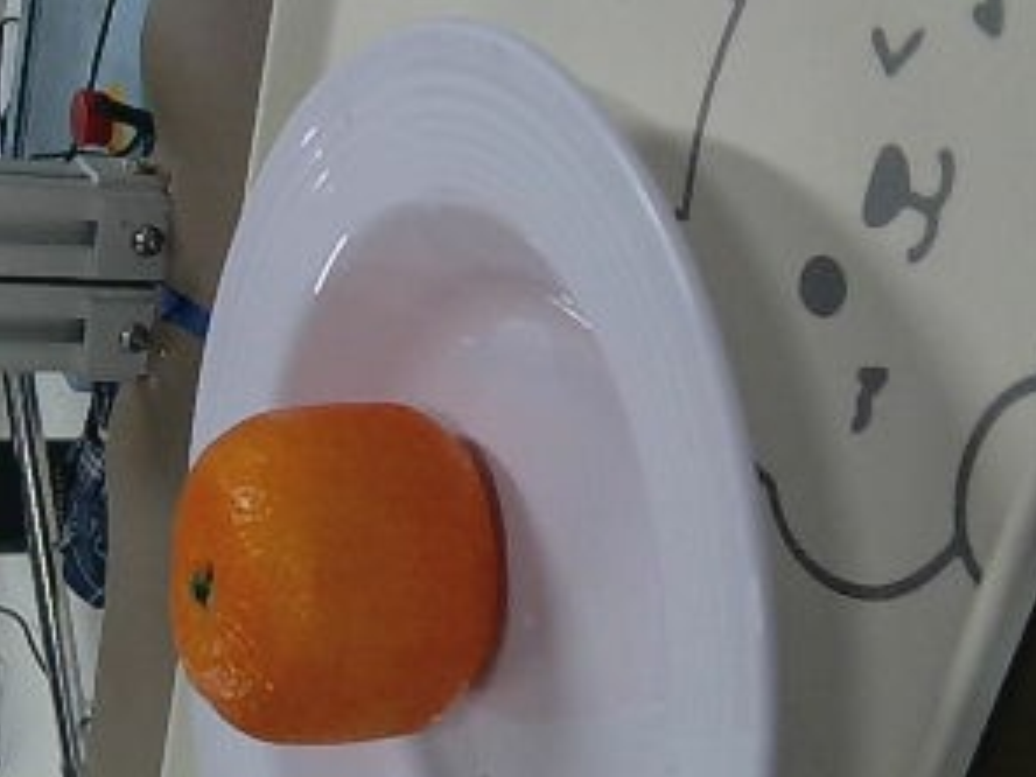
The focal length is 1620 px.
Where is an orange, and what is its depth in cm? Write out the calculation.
Position in the image: (334, 603)
Edges: (337, 404), (337, 740)
Apparent size = 740 − 404 = 336 px
Actual size ≈ 6.6 cm
Depth = focal length × actual size / apparent size = 1620 × 6.6 / 336 = 31.8 cm
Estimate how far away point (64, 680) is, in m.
0.891
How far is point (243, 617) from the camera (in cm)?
30.3
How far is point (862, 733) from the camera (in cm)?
23.4
